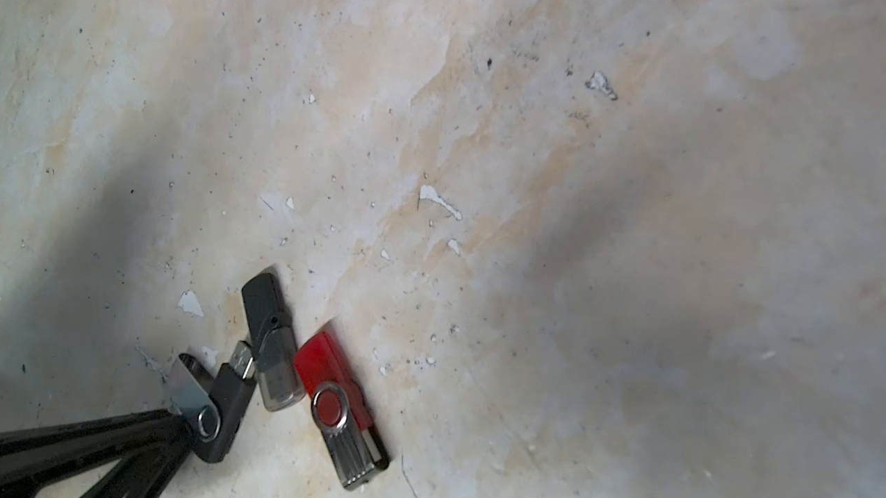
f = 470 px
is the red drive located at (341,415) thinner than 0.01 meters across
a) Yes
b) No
b) No
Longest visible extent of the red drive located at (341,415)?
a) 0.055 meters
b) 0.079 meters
a) 0.055 meters
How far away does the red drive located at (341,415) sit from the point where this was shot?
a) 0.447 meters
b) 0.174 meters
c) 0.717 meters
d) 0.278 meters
b) 0.174 meters
